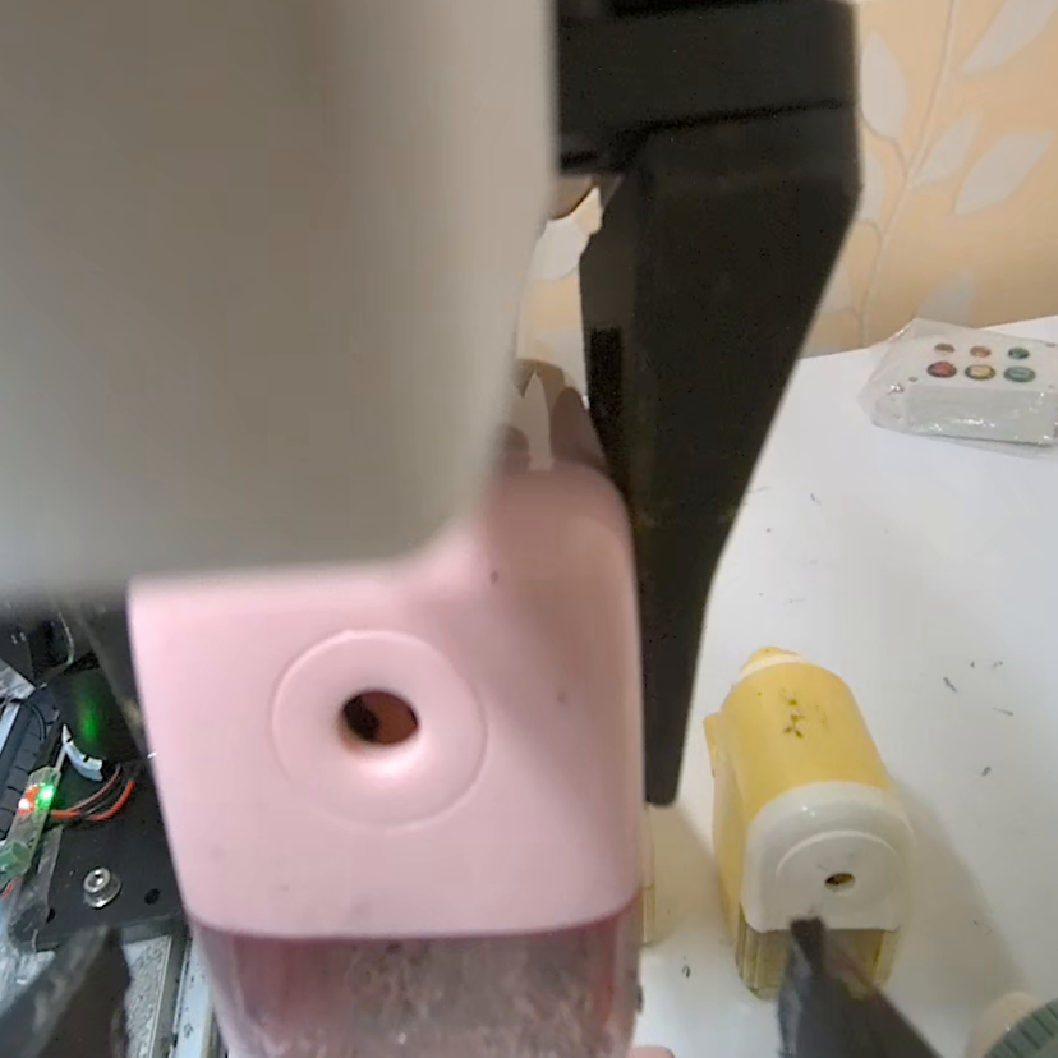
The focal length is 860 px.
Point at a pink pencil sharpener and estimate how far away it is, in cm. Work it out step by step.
Pixel: (394, 721)
Edge pixels: (173, 852), (639, 768)
Size in pixels = √((639 − 173)² + (852 − 768)²) = 474 px
Physical size ≈ 5.1 cm
Distance from the camera = focal length × physical size ÷ size in pixels = 860 × 5.1 ÷ 474 = 9.3 cm
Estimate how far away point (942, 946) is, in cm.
29.5
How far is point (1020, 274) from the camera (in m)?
0.704
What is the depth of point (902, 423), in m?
0.554
